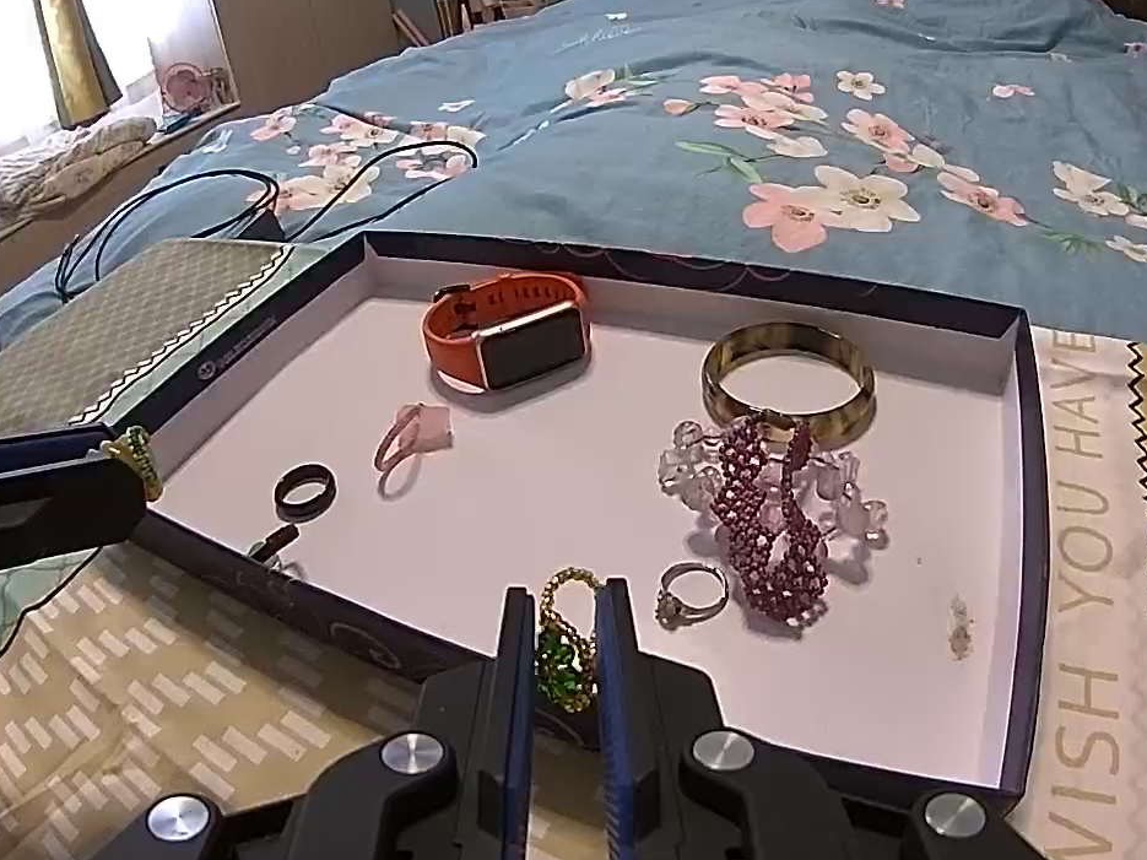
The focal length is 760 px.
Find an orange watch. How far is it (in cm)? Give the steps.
Position in the image: (503, 331)
Endpoints: (427, 348), (586, 312)
Span in the image = sqrt((586 - 427)**2 + (348 - 312)**2) = 163 px
True span ~ 6.2 cm
Depth = focal length * true span / span in the image = 760 * 6.2 / 163 = 28.9 cm
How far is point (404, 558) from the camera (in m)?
0.225
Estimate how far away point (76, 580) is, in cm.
23.2
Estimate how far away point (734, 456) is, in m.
0.214
